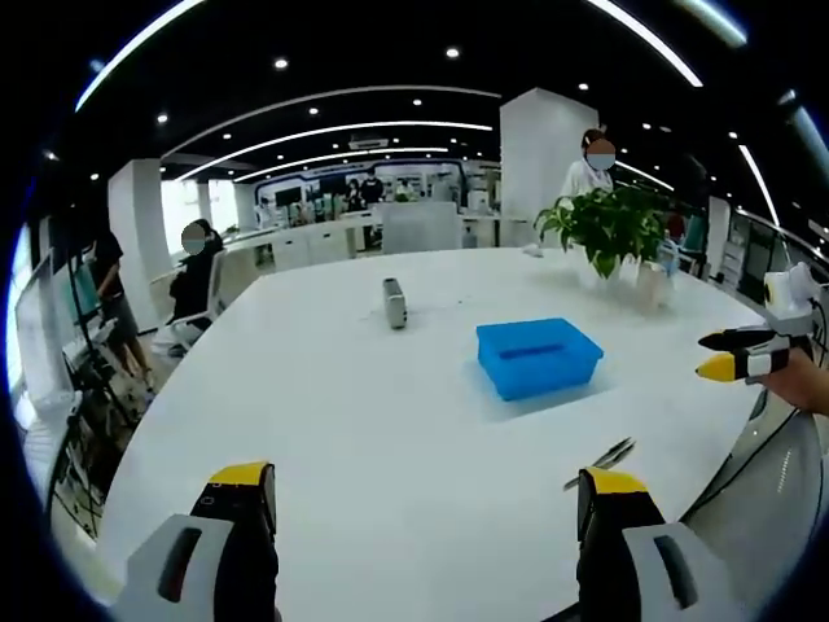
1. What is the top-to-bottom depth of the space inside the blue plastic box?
5.0cm
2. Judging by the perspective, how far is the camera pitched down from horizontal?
25°
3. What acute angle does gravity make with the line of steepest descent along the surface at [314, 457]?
90°
